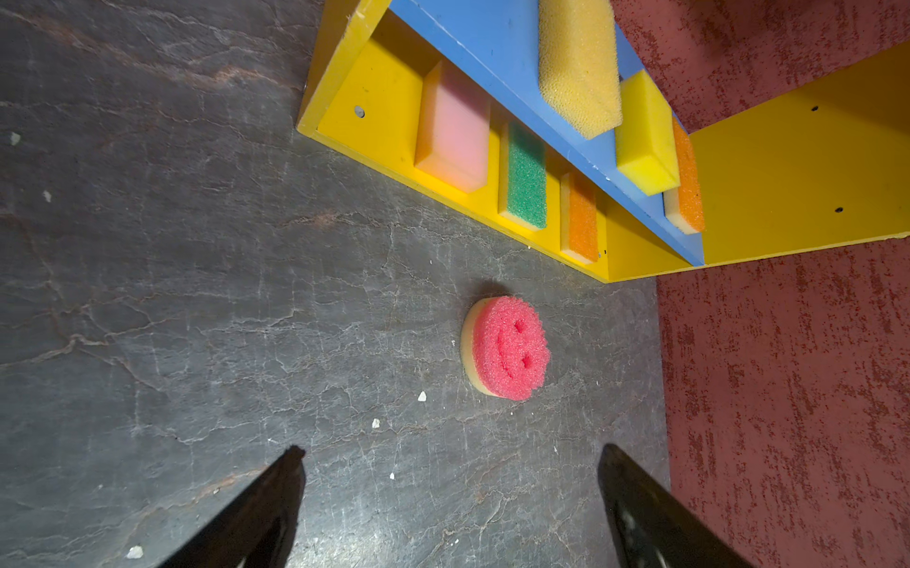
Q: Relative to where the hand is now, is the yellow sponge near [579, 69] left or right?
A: right
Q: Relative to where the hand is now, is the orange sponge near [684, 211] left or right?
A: right
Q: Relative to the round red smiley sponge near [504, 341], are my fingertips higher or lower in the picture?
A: lower
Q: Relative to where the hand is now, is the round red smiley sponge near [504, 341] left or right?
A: right
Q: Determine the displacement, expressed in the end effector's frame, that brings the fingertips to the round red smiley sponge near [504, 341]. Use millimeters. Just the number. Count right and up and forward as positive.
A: (+56, -109, +203)
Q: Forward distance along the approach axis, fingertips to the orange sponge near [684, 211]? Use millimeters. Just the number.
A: 283
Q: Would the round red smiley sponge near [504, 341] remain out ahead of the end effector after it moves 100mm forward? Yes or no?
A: yes
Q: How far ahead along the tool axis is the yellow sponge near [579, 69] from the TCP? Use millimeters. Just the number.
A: 184
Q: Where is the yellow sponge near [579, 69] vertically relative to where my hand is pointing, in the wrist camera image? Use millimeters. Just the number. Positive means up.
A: +110
